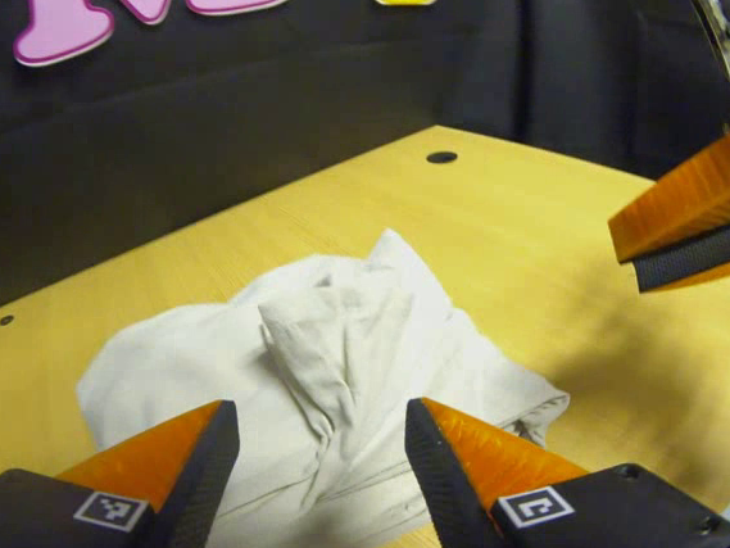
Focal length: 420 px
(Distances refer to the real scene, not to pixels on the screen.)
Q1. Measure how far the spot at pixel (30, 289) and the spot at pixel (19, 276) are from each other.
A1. Approx. 3.2 cm.

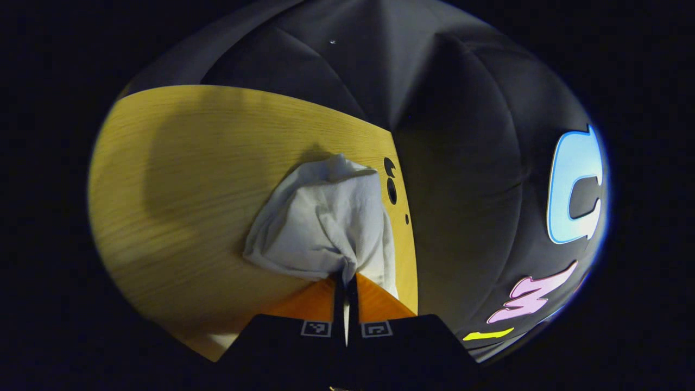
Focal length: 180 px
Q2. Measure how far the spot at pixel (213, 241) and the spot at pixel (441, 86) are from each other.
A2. Approx. 45.7 cm.

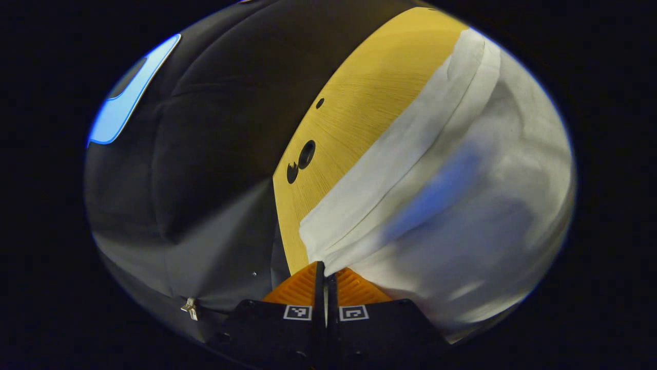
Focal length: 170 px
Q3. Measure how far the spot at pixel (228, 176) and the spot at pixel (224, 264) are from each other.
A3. Approx. 27.8 cm.

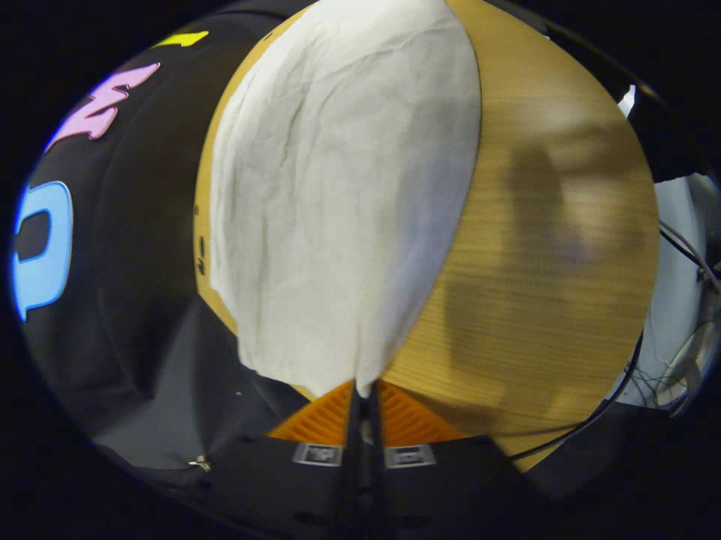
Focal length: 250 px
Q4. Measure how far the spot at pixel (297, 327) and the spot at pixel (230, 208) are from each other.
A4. Approx. 17.6 cm.

